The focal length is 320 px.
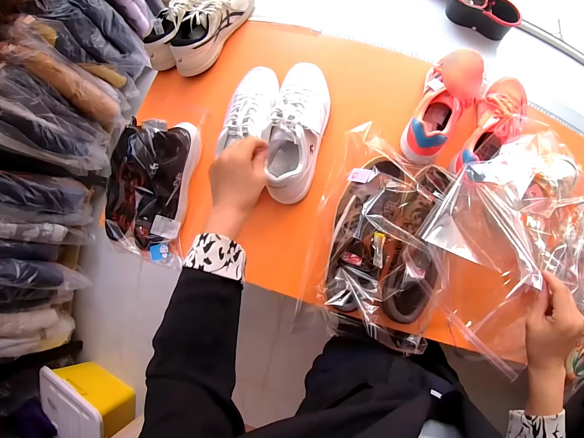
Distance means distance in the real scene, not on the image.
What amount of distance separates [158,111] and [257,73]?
0.282 m

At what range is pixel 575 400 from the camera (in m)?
1.207

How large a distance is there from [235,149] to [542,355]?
1.543 ft

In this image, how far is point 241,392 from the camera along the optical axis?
1.406 metres

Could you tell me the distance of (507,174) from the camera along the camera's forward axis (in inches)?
17.95

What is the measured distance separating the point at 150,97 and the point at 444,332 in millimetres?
879

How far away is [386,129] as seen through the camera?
60.5 cm

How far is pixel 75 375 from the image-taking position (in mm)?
1239

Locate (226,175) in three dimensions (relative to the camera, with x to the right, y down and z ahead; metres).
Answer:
(-0.089, -0.059, 0.420)

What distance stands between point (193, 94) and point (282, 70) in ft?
0.723

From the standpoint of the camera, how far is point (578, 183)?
483 mm

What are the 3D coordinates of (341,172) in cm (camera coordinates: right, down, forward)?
(9.4, -9.0, 60.9)

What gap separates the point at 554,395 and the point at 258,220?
605 millimetres

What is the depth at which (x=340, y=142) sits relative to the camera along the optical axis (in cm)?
62.1

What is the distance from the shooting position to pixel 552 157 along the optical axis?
1.504ft

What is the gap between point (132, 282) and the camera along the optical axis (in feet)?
5.243

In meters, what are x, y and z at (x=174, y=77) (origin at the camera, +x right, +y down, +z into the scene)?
(-0.310, -0.362, 0.719)

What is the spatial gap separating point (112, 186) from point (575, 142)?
1099mm
